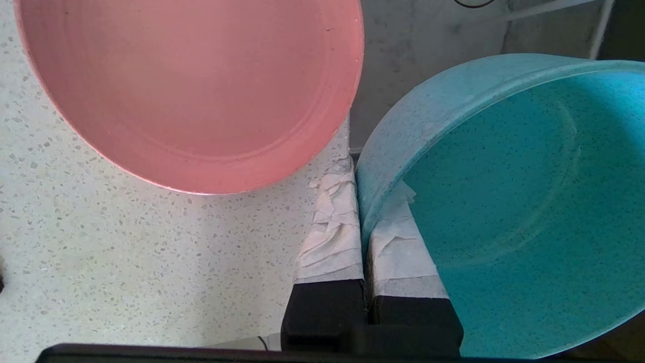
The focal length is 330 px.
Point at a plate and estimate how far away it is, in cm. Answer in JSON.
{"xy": [192, 85], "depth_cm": 23.1}
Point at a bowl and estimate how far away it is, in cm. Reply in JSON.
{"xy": [529, 201], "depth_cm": 18.2}
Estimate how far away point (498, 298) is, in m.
0.181
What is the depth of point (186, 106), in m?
0.234
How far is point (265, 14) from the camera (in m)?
0.224
